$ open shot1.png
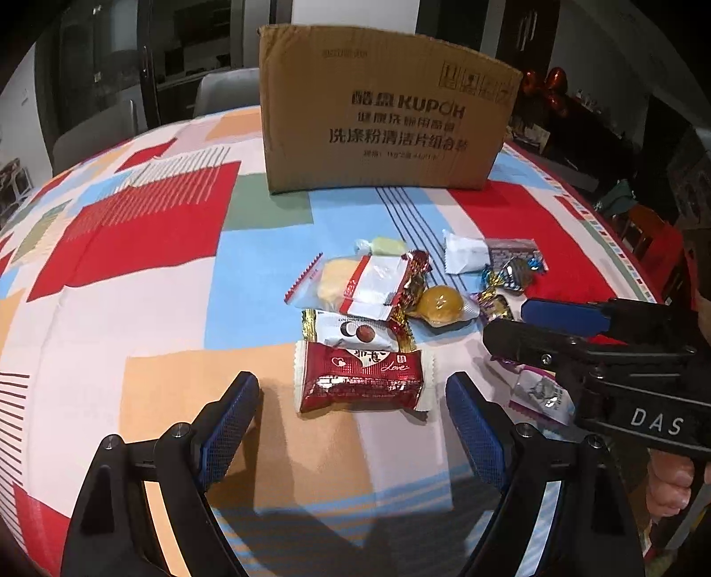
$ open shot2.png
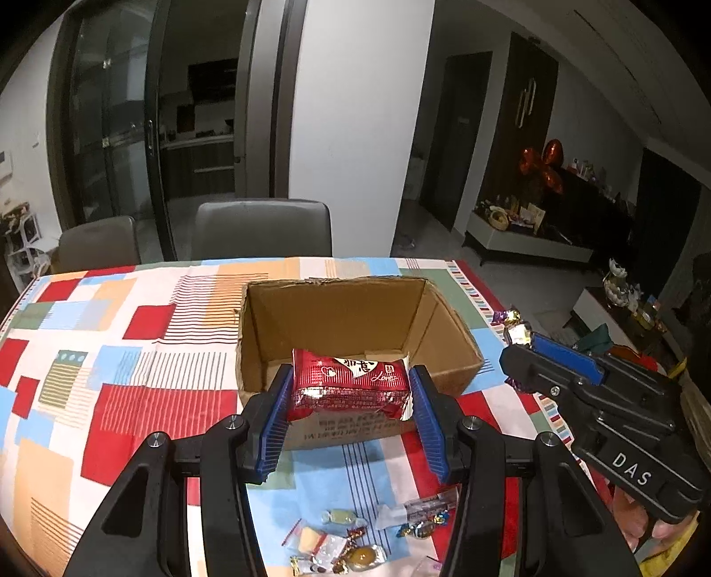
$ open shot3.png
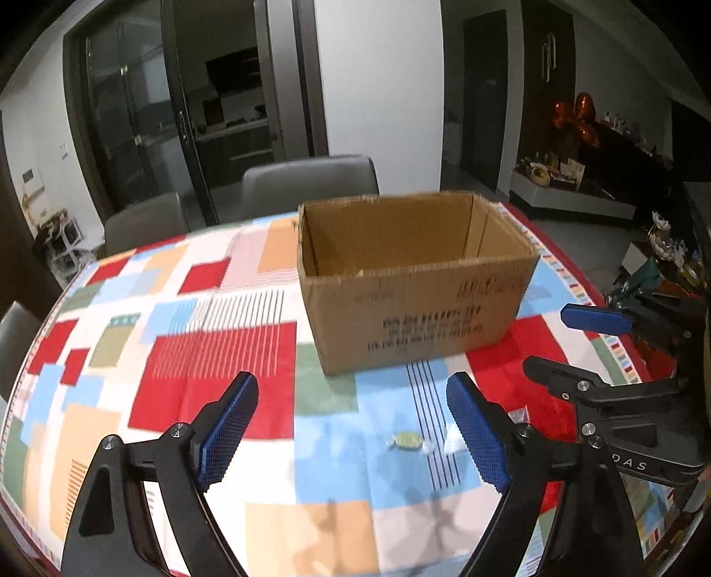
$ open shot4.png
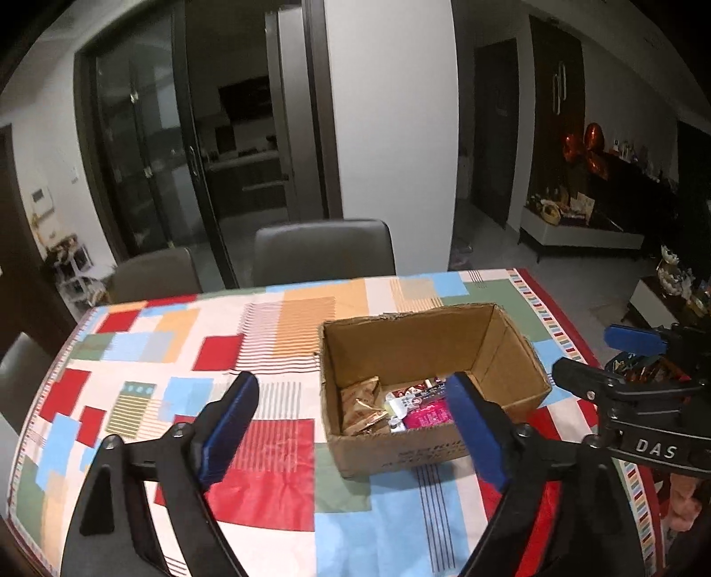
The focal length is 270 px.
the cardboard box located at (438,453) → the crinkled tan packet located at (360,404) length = 12 centimeters
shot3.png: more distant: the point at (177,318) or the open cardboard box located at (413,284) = The point at (177,318)
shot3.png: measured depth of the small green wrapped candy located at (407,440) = 25 centimeters
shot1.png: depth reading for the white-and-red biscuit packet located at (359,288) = 14 centimeters
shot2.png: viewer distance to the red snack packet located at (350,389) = 10 centimeters
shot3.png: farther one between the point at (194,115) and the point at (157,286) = The point at (194,115)
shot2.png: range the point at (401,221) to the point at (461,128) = 129 centimeters
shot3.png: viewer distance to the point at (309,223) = 32 centimeters
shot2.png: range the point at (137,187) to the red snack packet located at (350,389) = 180 centimeters
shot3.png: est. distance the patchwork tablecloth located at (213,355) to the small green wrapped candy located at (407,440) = 28 centimeters
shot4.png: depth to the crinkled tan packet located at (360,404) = 34 centimeters
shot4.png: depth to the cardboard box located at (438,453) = 27 centimeters
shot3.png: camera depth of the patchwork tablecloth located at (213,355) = 35 centimeters
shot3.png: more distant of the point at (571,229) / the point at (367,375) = The point at (571,229)
